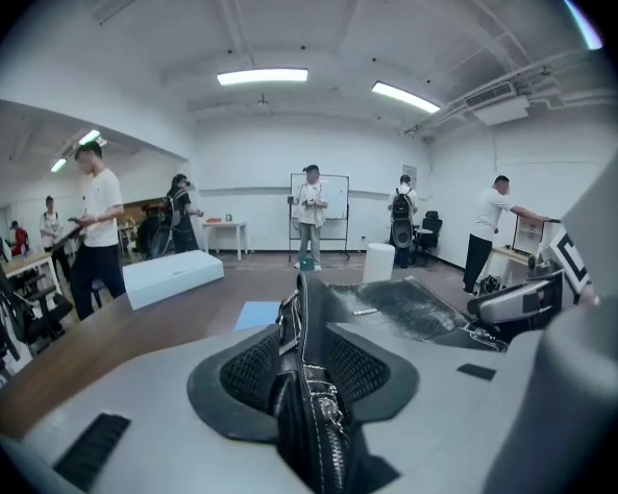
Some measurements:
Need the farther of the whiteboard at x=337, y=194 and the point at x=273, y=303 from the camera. whiteboard at x=337, y=194
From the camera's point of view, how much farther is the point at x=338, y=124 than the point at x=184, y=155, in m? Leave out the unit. 0.48
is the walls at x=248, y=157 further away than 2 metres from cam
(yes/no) Yes
